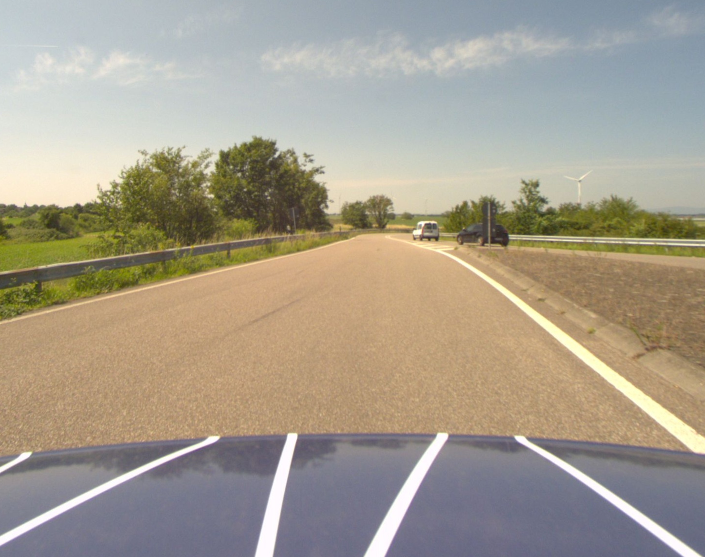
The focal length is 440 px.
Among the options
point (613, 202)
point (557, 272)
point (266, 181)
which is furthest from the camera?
point (613, 202)

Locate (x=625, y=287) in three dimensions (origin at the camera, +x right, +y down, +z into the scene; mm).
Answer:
(4896, 96, 9005)

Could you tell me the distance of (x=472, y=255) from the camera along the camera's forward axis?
16857 millimetres

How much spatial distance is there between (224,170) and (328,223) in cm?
2888

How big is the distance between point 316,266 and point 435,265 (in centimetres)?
365

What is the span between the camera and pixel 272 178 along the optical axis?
3379cm

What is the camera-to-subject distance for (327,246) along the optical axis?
86.7 feet

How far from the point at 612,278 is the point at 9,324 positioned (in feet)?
37.2

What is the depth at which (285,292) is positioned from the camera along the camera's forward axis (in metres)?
9.40

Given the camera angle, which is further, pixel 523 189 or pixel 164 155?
pixel 523 189

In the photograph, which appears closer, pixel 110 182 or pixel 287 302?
pixel 287 302

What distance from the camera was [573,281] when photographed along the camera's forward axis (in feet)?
32.5

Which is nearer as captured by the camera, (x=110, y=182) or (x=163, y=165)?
(x=163, y=165)

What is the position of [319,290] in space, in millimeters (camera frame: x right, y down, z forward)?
(-761, 226, 9594)

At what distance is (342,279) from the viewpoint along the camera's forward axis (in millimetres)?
11149

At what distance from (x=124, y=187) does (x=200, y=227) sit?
13.2ft

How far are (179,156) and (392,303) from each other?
48.5 feet

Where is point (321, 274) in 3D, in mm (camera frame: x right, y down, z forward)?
(-918, -144, 12189)

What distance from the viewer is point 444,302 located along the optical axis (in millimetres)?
8459

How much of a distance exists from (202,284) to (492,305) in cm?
653

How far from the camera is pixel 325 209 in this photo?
64.6 metres

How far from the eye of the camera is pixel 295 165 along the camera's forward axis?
126 feet

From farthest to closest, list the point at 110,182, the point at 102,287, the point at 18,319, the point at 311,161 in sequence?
1. the point at 311,161
2. the point at 110,182
3. the point at 102,287
4. the point at 18,319
